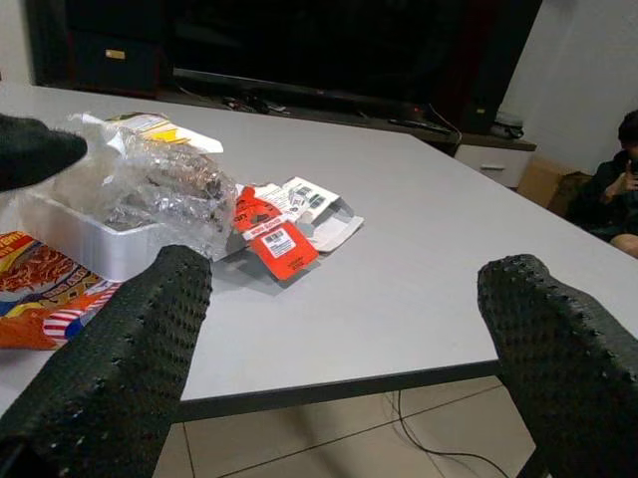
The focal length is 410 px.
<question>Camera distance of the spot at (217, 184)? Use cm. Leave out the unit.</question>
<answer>25</answer>
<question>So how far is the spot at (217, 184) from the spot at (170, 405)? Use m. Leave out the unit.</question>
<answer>0.18</answer>
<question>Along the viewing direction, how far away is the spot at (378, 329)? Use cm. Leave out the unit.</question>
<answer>29</answer>
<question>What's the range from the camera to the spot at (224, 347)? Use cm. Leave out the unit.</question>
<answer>25</answer>
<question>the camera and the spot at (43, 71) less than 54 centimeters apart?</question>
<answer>no</answer>
